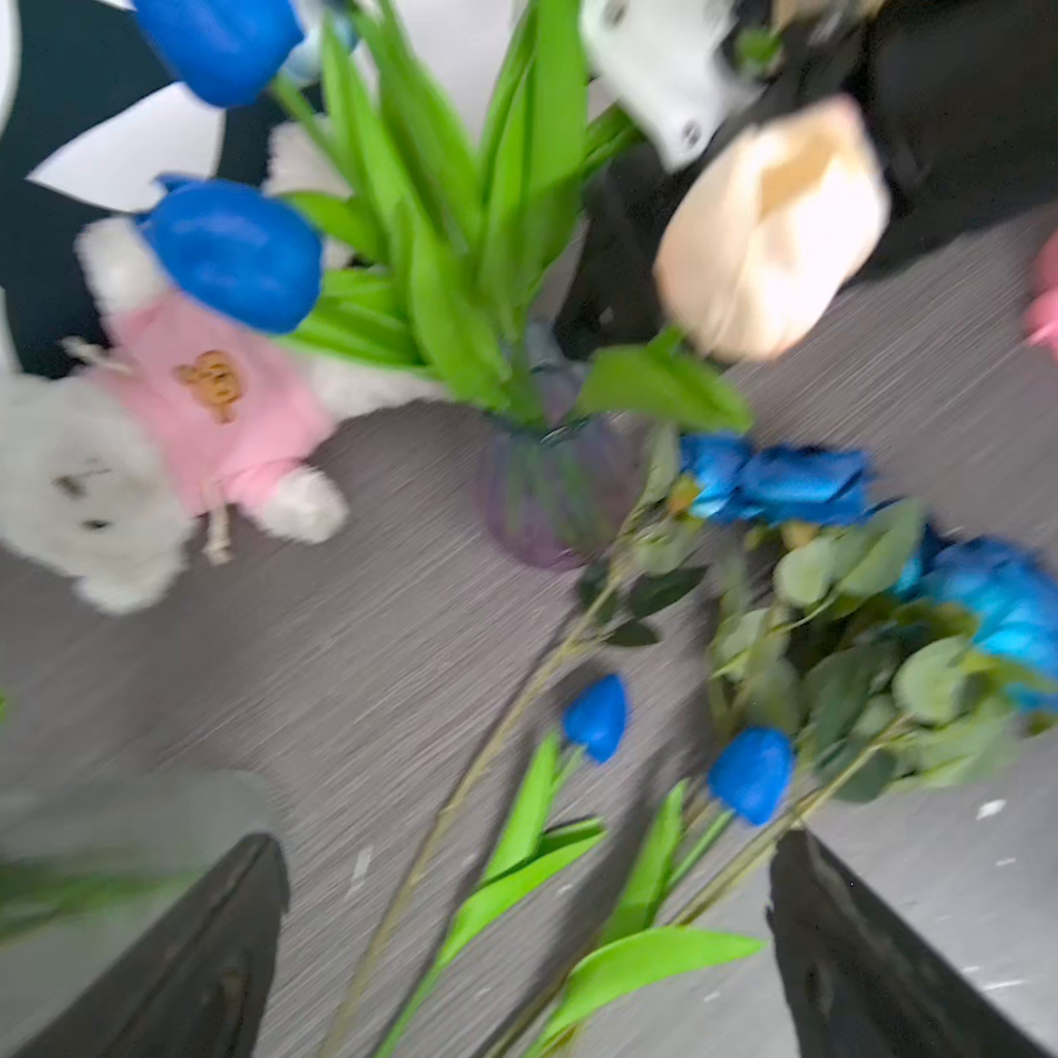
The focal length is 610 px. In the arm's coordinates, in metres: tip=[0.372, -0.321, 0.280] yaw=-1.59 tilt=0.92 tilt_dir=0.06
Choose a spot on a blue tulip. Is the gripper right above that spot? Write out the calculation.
Blue tulip: pixel (756, 765)
Where the gripper would land: (564, 845)
Error right in the image ≈ 0.094 m
Error up in the image ≈ 0.033 m
Image right, in the arm's axes = (cos(yaw), sin(yaw)) = (cos(-1.59), sin(-1.59)) = (-0.019, -1.000)
Image up, in the arm's axes = (-sin(yaw), cos(yaw)) = (1.000, -0.019)
Move = error right × image right + error up × image up = 0.094 × (-0.019, -1.000) + 0.033 × (1.000, -0.019) = (0.031, -0.095) m
Goal = tip + move = (0.372, -0.321) + (0.031, -0.095) = (0.403, -0.416) m
Distance to move = √(0.031² + (-0.095)²) = 0.100 m
Lined up (within 0.02 m)? 0.100 ≥ 0.02, so no
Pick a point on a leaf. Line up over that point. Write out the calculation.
Leaf: pixel (659, 955)
Where the gripper would land: (564, 845)
Error right in the image ≈ 0.042 m
Error up in the image ≈ -0.040 m
Image right, in the arm's axes = (cos(yaw), sin(yaw)) = (cos(-1.59), sin(-1.59)) = (-0.019, -1.000)
Image up, in the arm's axes = (-sin(yaw), cos(yaw)) = (1.000, -0.019)
Move = error right × image right + error up × image up = 0.042 × (-0.019, -1.000) + (-0.040) × (1.000, -0.019) = (-0.041, -0.041) m
Goal = tip + move = (0.372, -0.321) + (-0.041, -0.041) = (0.331, -0.362) m
Distance to move = √((-0.041)² + (-0.041)²) = 0.058 m
Lined up already (within 0.02 m)? 0.058 ≥ 0.02, so no
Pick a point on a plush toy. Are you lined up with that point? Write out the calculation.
Plush toy: pixel (193, 417)
Where the gripper would land: (564, 845)
Error right in the image ≈ -0.213 m
Error up in the image ≈ 0.219 m
Image right, in the arm's axes = (cos(yaw), sin(yaw)) = (cos(-1.59), sin(-1.59)) = (-0.019, -1.000)
Image up, in the arm's axes = (-sin(yaw), cos(yaw)) = (1.000, -0.019)
Move = error right × image right + error up × image up = -0.213 × (-0.019, -1.000) + 0.219 × (1.000, -0.019) = (0.223, 0.209) m
Goal = tip + move = (0.372, -0.321) + (0.223, 0.209) = (0.595, -0.112) m
Distance to move = √(0.223² + 0.209²) = 0.306 m
Lined up (within 0.02 m)? 0.306 ≥ 0.02, so no
